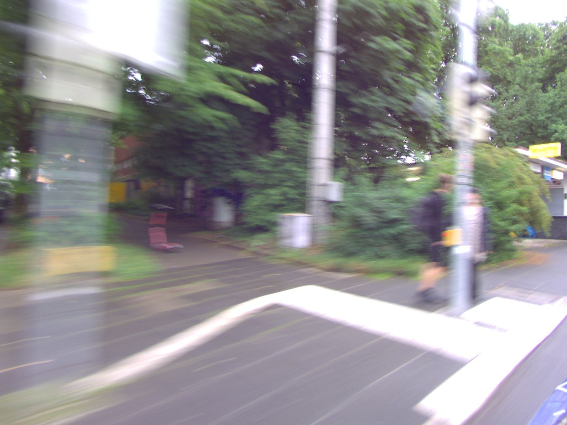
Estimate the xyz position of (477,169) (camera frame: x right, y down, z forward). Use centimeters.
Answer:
(504, -108, 973)

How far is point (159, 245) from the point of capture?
1000 cm

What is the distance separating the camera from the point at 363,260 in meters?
7.63

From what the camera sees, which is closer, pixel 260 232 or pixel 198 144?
pixel 260 232

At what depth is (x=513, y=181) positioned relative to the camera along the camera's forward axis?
378 inches

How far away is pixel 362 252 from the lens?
25.6 feet

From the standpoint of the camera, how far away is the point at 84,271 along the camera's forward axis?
21.7 ft

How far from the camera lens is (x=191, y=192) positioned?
24.8 meters

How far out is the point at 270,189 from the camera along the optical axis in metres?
11.6

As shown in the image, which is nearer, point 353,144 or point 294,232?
point 294,232

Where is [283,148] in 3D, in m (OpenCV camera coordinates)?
(0.00, -2.01, 11.95)

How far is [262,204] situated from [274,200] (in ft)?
1.97

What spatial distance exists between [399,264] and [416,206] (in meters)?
2.16

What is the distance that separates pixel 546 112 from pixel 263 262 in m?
19.8

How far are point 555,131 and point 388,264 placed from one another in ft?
66.2

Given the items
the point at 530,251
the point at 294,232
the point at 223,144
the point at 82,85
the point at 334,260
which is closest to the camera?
the point at 82,85

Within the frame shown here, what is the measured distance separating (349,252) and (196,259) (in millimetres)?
3617

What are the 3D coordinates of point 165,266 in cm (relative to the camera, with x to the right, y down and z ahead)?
(-253, 111, 791)

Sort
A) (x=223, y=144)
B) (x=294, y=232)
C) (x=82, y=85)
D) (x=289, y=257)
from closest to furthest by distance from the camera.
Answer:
(x=82, y=85), (x=289, y=257), (x=294, y=232), (x=223, y=144)

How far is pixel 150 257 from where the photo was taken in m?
8.67

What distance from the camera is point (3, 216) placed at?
50.8 ft

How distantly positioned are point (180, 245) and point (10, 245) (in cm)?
432

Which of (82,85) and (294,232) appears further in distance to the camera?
(294,232)
